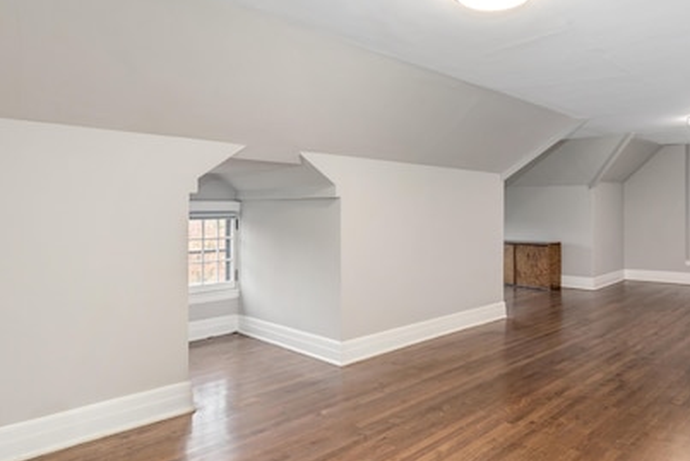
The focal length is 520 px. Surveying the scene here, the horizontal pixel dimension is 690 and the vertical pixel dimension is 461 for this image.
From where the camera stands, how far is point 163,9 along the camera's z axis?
2.71 m

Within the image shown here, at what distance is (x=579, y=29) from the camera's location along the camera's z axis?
2813mm

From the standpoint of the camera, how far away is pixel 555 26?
278cm

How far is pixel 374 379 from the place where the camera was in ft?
13.6

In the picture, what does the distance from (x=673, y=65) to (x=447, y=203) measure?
253cm

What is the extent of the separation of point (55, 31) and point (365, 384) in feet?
9.64

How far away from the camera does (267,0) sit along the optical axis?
2.68 m

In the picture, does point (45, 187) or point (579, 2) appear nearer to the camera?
point (579, 2)

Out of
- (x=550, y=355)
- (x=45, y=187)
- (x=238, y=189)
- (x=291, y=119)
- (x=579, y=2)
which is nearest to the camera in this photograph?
(x=579, y=2)

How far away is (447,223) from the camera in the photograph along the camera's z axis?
5.42 m

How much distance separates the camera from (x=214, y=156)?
3.77m

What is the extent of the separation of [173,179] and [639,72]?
11.3ft

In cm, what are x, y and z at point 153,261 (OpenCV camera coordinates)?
(-120, 19, 360)

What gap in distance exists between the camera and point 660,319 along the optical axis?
5.72 m

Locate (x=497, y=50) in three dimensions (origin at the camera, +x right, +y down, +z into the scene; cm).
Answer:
(100, -117, 325)

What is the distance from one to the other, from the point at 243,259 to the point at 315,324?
1338 millimetres

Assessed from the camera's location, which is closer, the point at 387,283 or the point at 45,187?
the point at 45,187

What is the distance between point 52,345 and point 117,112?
1367mm

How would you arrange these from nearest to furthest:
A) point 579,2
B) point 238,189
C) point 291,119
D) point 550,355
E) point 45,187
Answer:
1. point 579,2
2. point 45,187
3. point 291,119
4. point 550,355
5. point 238,189

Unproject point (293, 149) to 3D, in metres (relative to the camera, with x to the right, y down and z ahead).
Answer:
(-0.37, -0.63, 4.15)

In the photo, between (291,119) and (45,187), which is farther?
(291,119)

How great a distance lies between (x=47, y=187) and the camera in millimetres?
3206

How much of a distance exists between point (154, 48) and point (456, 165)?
3315 millimetres
